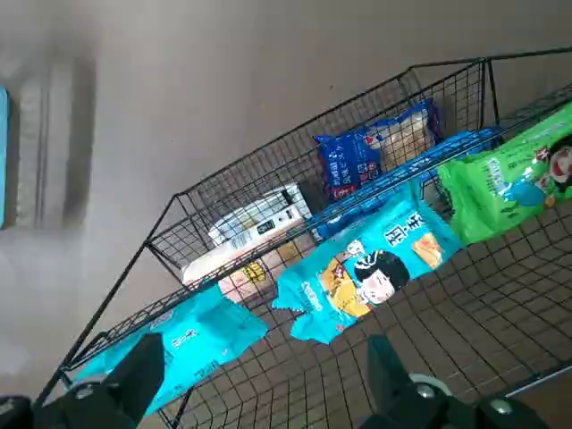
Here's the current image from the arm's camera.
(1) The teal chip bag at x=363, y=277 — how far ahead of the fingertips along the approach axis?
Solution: Looks like 0.048 metres.
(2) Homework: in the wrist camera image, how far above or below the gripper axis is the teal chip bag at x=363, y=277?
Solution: 0.013 metres up.
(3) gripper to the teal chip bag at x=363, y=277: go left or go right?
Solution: Going by the photo, right.
